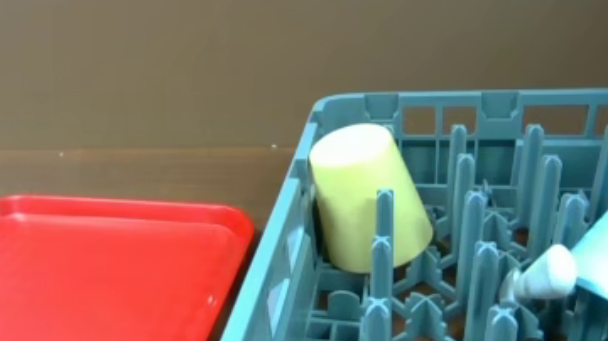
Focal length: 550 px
- I'm checking: point (x=340, y=306) further than 80 cm from the camera?
= no
- please estimate depth for point (x=215, y=32)
Answer in centimeters.
= 60.4
- Which has more distance from the camera: point (x=320, y=218) or point (x=375, y=59)?
= point (x=375, y=59)
- Point (x=178, y=297) vs point (x=176, y=51), which is nearer the lens?
= point (x=178, y=297)
